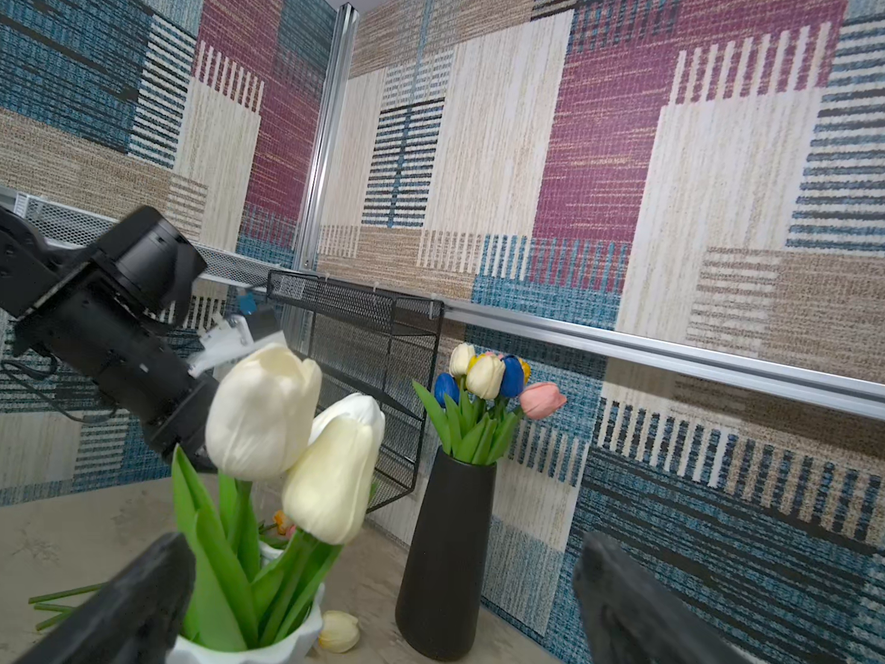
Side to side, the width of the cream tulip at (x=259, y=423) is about 3.3 centimetres.
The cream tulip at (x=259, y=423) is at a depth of 13.2 centimetres.
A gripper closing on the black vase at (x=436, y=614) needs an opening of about 8.8 centimetres.
